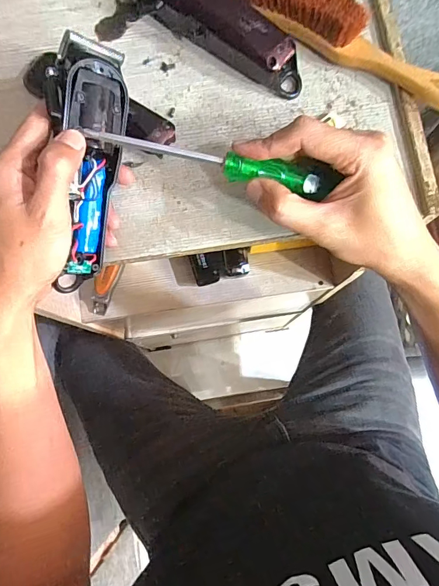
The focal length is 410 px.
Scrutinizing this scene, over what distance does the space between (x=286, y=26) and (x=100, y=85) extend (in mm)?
172

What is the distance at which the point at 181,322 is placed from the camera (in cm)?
88.3

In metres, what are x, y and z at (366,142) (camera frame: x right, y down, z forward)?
(0.091, -0.092, 0.254)

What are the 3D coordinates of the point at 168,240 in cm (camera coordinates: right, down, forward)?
(-4.2, -4.3, 34.0)

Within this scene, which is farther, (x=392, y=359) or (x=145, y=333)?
(x=145, y=333)

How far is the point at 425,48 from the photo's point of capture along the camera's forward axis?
2.042 ft

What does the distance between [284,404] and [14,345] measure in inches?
16.95

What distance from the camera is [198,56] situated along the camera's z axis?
0.366 metres

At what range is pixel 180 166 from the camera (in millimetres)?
349

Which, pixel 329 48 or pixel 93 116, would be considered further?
pixel 329 48

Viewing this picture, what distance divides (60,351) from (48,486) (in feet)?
1.538

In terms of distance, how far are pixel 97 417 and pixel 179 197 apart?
1.530 feet

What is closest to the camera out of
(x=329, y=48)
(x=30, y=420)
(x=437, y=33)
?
(x=30, y=420)

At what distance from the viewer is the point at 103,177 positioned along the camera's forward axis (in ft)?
1.021

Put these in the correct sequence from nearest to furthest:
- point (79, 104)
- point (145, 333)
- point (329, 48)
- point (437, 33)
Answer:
point (79, 104), point (329, 48), point (437, 33), point (145, 333)

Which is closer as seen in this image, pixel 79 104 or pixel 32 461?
pixel 79 104

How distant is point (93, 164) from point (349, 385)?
19.03 inches

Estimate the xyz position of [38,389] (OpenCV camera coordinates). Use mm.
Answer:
(-140, 74, 320)

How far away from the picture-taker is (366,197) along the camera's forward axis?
10.45 inches

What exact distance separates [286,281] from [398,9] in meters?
0.387

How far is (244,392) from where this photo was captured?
3.979ft

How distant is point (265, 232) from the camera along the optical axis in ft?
1.098

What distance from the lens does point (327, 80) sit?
1.183 ft
